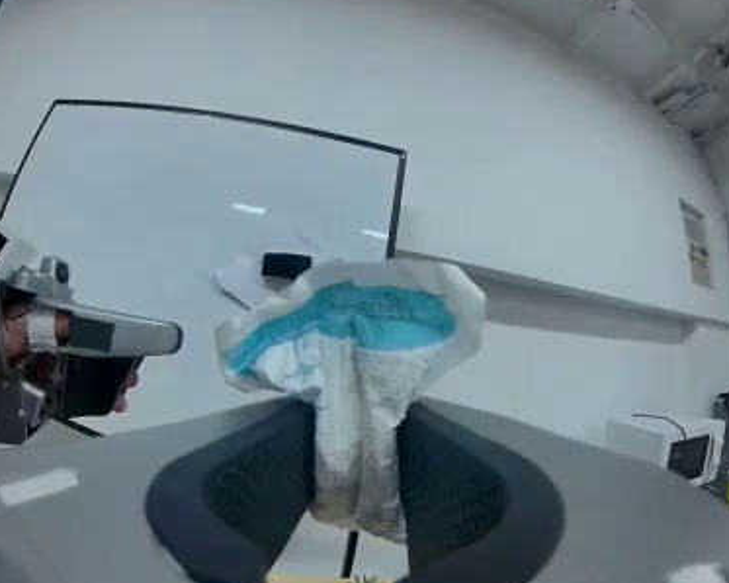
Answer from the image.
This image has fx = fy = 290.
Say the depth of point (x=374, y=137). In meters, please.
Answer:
roughly 0.958 m
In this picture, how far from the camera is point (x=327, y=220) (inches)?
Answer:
roughly 27.9 in
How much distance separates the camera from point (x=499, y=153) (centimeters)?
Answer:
roughly 105.9 cm
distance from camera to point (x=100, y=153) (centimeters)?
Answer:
roughly 61.8 cm
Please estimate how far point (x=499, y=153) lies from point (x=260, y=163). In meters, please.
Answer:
roughly 0.928 m
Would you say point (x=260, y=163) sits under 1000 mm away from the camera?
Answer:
yes
